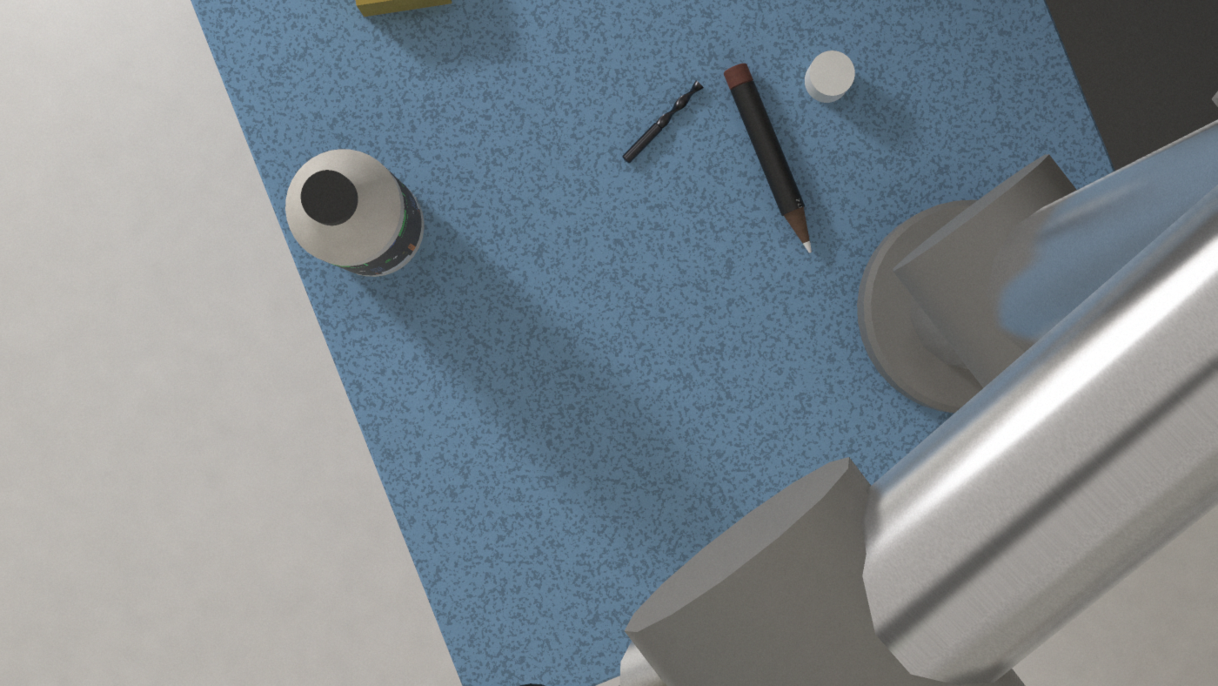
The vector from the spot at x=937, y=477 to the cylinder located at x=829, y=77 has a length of 52.6 cm.
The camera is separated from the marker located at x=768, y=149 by 101.6 cm.
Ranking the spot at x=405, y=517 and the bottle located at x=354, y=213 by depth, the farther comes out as the spot at x=405, y=517.
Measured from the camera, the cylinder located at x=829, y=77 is 100.7 cm away.
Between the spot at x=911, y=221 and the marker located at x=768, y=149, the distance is 10.4 cm.
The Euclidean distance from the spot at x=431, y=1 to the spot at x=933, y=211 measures 35.5 cm.
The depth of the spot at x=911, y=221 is 99.9 cm.
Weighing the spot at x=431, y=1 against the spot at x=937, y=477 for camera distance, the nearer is the spot at x=937, y=477.
